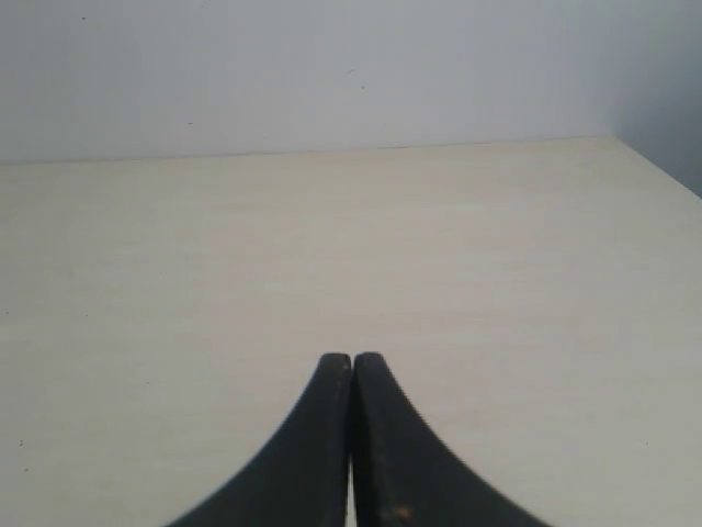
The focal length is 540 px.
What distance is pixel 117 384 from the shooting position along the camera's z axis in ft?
1.176

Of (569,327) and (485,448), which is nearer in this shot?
(485,448)

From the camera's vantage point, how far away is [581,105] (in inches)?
26.21

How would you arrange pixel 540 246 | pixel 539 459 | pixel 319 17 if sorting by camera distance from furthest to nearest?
pixel 319 17 → pixel 540 246 → pixel 539 459

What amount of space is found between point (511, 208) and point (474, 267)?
11.7 cm

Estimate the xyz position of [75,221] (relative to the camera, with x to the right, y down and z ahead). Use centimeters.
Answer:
(-27.1, -2.2, 53.9)

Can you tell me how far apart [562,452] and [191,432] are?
8.49 inches

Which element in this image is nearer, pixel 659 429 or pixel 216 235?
pixel 659 429

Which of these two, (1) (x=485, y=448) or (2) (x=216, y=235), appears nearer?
(1) (x=485, y=448)

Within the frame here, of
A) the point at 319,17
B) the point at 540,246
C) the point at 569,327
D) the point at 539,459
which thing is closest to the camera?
the point at 539,459

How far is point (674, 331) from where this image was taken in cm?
39.1

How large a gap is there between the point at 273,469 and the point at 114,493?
27.0 cm

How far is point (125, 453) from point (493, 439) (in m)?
0.213

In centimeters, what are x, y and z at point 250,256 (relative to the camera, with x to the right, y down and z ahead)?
(-8.8, 1.1, 48.2)

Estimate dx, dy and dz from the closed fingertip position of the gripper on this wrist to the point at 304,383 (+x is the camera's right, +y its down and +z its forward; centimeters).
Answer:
(-2.9, 6.0, 23.5)

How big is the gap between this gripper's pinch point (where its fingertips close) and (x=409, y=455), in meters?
0.044

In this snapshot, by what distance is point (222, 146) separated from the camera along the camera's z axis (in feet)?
2.170

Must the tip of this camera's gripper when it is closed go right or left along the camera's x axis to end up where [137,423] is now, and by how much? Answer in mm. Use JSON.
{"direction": "left", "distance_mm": 128}

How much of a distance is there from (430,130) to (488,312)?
1.054 ft

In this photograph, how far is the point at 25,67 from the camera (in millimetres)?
584

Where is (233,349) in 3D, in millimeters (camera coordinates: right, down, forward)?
(-82, 75, 383)

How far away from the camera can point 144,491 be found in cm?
29.4

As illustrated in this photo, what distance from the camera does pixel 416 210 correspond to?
1.787 ft

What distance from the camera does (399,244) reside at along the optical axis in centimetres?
49.4

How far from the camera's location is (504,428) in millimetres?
323

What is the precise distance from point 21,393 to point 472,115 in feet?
1.765

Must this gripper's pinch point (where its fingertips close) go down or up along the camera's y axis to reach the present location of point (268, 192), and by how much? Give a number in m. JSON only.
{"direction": "up", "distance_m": 0.087}
